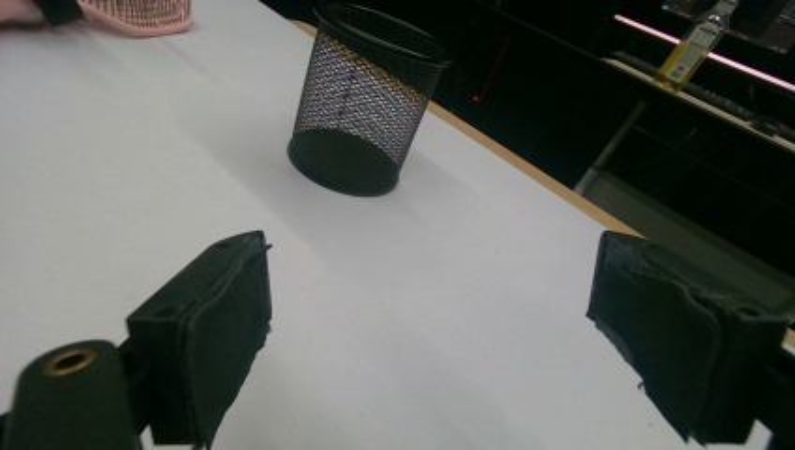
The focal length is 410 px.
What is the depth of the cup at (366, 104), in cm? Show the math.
Physical span ≈ 7.6 cm
Edge pixels: (305, 82), (419, 123)
Span in pixels = sqrt((419 - 305)^2 + (123 - 82)^2) = 121 px
Distance from the camera = focal length * physical span / span in pixels = 410 * 7.6 / 121 = 25.8 cm
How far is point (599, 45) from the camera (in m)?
1.41
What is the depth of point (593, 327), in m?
0.25
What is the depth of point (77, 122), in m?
0.23
